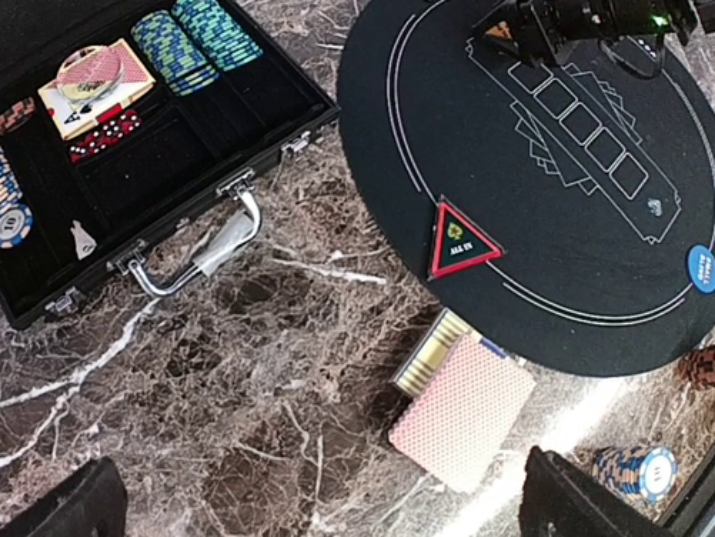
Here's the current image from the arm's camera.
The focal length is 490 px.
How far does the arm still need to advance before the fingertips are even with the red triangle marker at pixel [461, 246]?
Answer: 27 cm.
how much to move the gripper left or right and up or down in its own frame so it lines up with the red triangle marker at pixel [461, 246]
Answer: 11 cm to the right; 7 cm down.
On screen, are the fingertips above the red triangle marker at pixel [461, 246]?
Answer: No.
